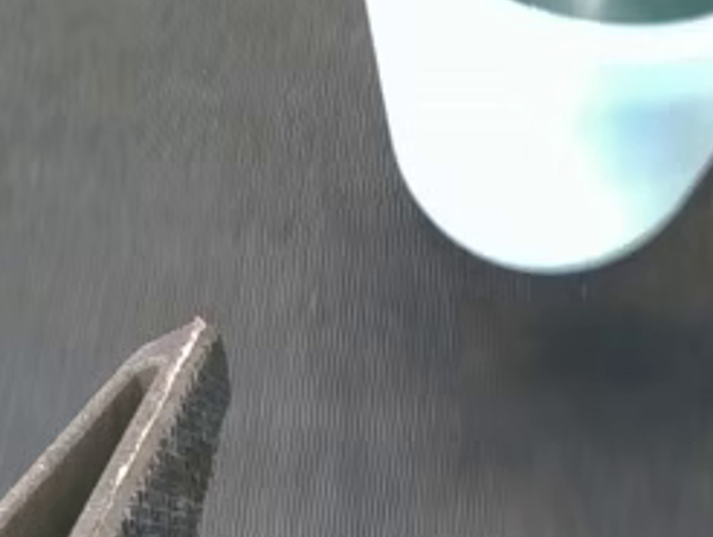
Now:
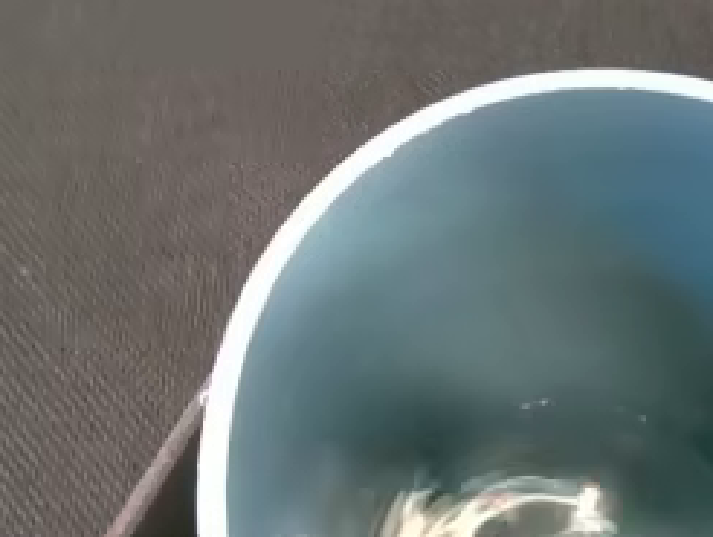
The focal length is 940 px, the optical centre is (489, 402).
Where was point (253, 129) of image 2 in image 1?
out of view
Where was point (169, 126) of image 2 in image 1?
out of view
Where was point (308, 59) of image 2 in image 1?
out of view
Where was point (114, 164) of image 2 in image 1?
out of view
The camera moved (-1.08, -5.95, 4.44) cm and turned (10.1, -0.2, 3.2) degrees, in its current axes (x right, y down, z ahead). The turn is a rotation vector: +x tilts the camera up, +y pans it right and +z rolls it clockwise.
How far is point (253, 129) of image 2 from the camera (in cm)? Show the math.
Match in image 1: out of view, so can't triangulate
Estimated depth ≈ 21.0 cm
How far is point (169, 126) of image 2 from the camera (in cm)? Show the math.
Match in image 1: out of view, so can't triangulate
Estimated depth ≈ 21.0 cm
